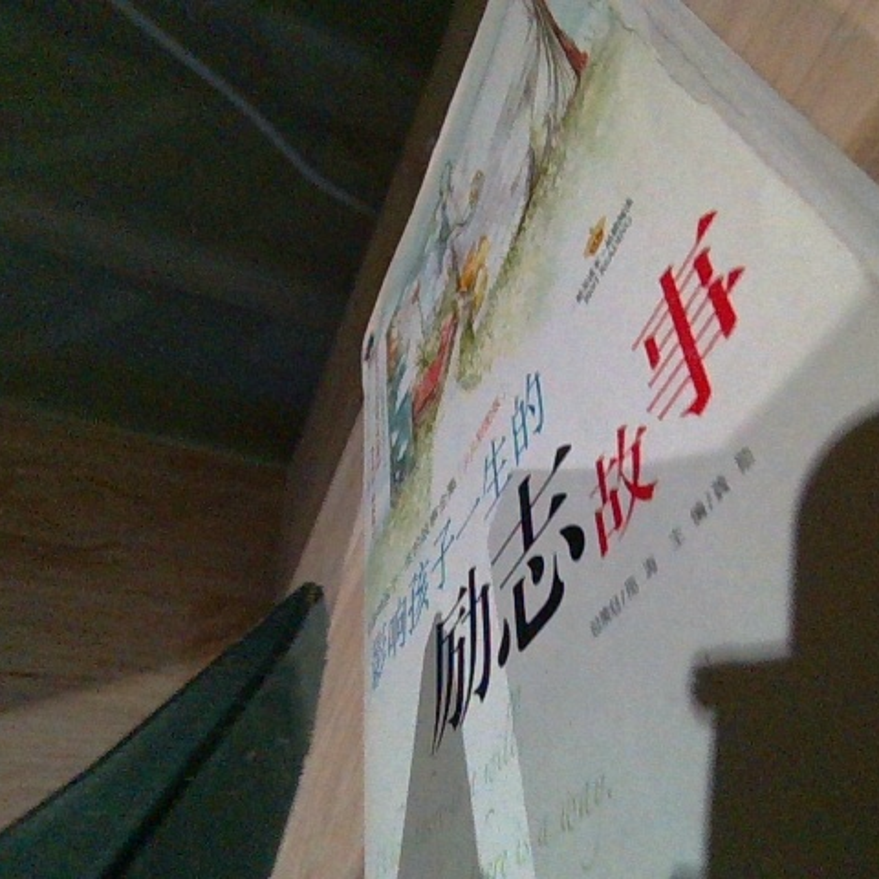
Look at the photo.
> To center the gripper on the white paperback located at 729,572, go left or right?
Right
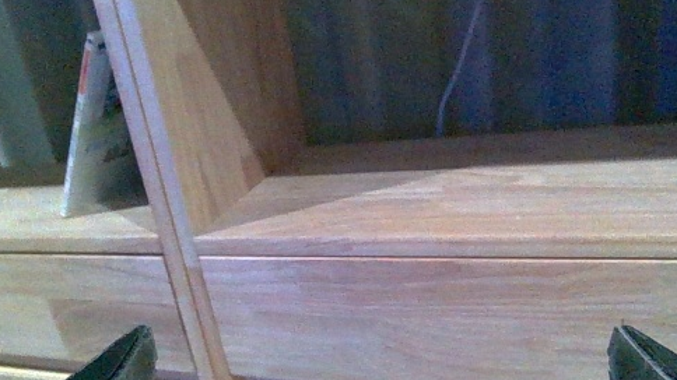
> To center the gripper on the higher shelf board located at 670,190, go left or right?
Right
